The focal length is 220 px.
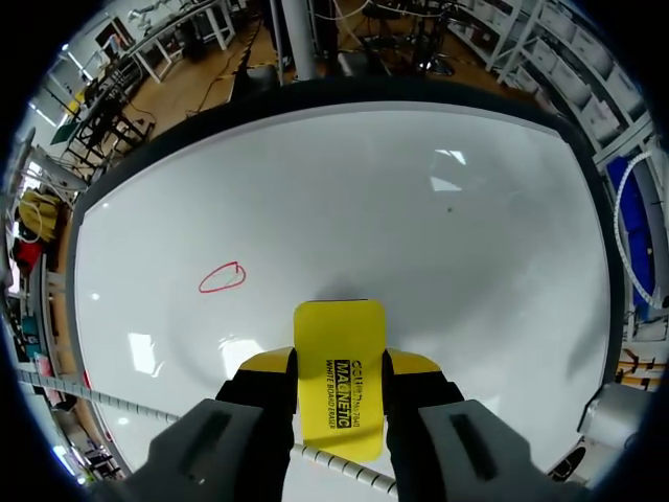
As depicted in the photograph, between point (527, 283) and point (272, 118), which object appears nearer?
point (527, 283)

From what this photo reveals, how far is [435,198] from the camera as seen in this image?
0.161 m

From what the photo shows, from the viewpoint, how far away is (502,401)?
0.127 metres

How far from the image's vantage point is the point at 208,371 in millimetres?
141

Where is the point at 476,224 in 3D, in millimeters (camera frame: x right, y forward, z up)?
(113, 157, 26)

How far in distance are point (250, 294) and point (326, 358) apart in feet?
0.277

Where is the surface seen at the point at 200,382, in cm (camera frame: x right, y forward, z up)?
(-12.1, 13.9, -10.9)

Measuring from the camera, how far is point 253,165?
6.77 inches

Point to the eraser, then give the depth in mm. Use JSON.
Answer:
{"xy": [337, 335], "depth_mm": 100}

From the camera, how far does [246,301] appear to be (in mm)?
152

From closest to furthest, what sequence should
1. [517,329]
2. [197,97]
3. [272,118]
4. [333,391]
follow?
[333,391]
[517,329]
[272,118]
[197,97]

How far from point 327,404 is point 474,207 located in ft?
0.587

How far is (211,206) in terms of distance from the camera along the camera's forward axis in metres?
0.167

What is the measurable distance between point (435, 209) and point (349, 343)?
121mm

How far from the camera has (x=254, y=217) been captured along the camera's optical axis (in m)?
0.163

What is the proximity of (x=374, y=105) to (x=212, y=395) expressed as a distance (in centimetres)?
30.9

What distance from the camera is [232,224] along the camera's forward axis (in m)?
0.163

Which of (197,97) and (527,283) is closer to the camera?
(527,283)
